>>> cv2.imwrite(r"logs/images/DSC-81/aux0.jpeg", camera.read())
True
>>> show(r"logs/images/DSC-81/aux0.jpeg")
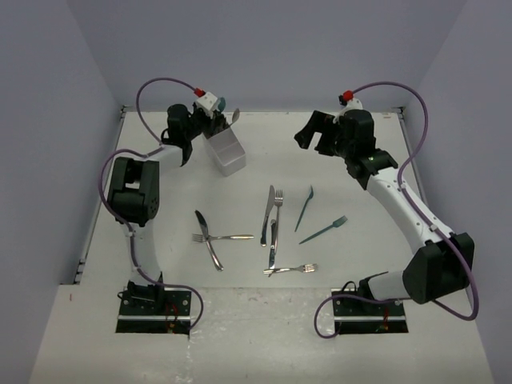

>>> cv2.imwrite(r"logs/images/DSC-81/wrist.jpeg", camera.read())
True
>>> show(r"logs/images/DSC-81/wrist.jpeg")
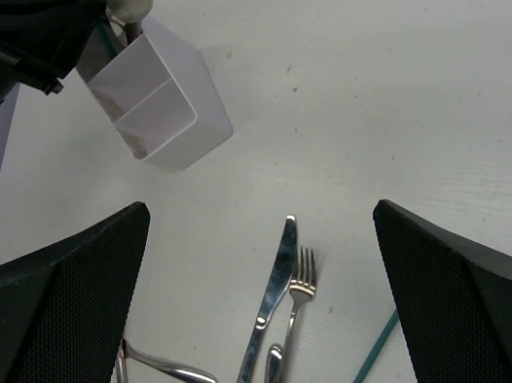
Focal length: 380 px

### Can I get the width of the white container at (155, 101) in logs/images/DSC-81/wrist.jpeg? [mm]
136 millimetres

